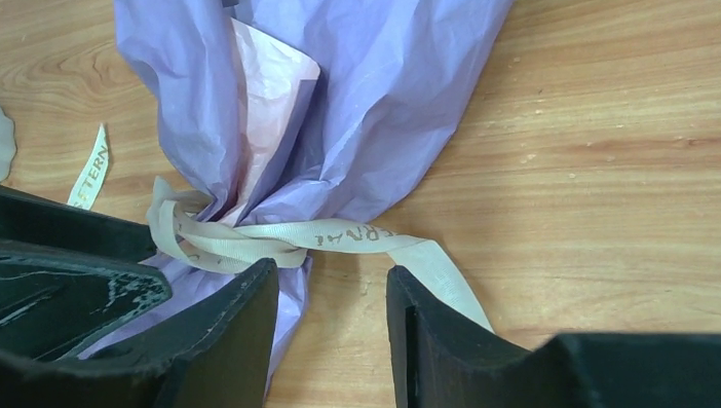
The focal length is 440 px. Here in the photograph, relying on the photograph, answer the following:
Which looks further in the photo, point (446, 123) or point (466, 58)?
point (446, 123)

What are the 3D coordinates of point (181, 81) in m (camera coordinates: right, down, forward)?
(-0.090, -0.061, 0.219)

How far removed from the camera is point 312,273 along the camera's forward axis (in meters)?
0.27

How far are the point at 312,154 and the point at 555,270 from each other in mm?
136

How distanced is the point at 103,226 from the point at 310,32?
135mm

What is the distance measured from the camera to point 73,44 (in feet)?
1.18

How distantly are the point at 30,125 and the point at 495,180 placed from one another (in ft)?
1.25

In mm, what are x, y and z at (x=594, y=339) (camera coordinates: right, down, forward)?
(18, 11, 35)

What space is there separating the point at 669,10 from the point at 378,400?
9.92 inches

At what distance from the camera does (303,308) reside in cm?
22.2

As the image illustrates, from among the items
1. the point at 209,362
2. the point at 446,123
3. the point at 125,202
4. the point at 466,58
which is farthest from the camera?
the point at 125,202

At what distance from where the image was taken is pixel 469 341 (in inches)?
3.11

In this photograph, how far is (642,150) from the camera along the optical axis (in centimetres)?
21.9

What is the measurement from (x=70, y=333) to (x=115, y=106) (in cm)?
23.9

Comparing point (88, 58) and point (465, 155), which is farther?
point (88, 58)

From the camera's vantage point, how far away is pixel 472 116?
24.8cm

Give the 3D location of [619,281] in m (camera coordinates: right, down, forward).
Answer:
(0.126, 0.038, 0.216)

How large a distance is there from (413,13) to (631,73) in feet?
0.40

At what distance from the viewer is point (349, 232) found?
8.52 inches

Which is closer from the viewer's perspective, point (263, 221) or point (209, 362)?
point (209, 362)

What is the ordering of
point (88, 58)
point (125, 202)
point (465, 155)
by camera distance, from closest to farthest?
point (465, 155), point (125, 202), point (88, 58)

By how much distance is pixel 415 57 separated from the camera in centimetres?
18.7

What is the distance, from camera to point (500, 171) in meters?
0.24
